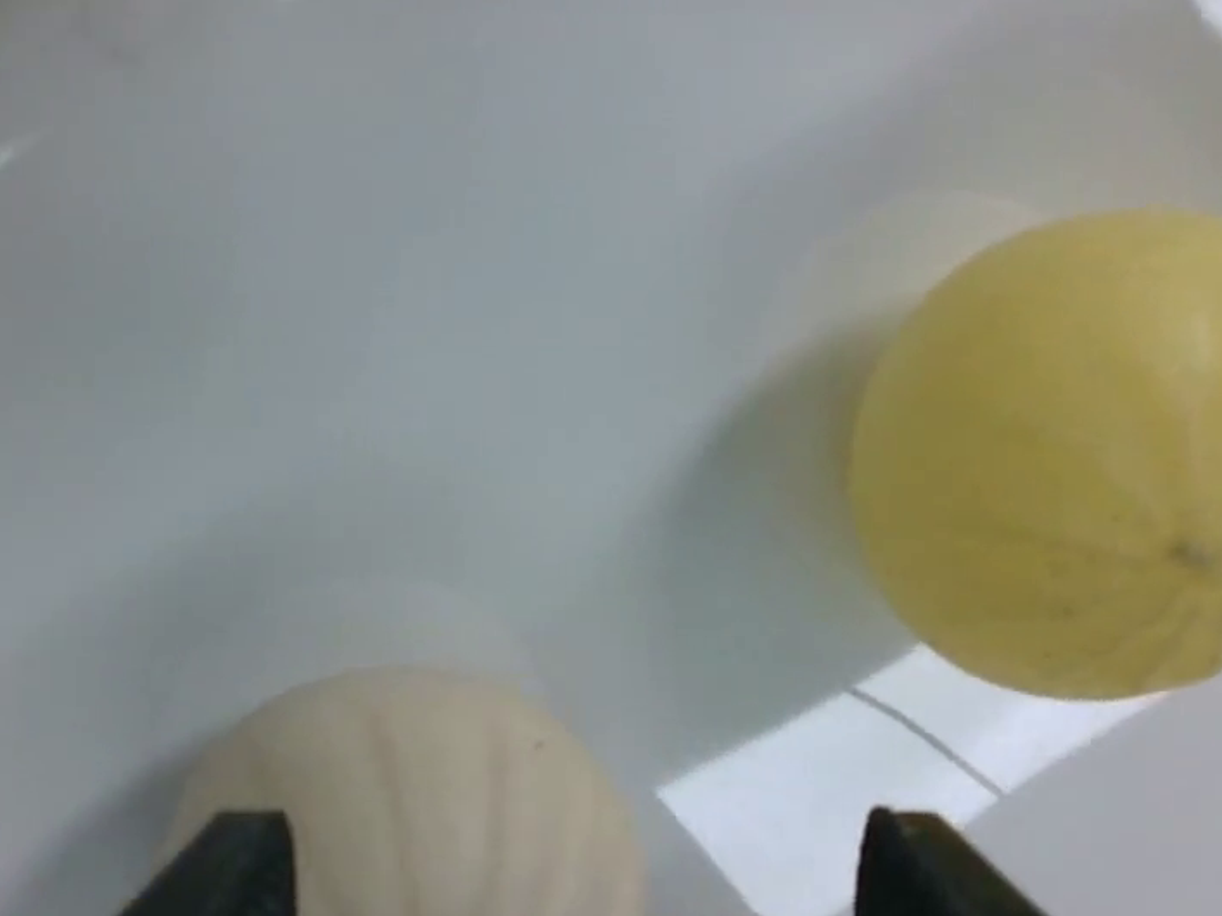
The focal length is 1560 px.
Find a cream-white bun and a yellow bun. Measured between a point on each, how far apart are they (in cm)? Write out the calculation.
Cream-white bun: pixel (439, 859), depth ≈ 14.7 cm
Yellow bun: pixel (1115, 446), depth ≈ 15.0 cm
Difference across the image ≈ 7.6 cm
Depth difference = 15.0 - 14.7 = 0.3 cm
Straight-line distance = √(difference across the image² + depth difference²) = √(7.6² + 0.3²) = 7.6 cm
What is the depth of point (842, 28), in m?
0.170
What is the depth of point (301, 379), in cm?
16.6
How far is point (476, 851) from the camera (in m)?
0.148
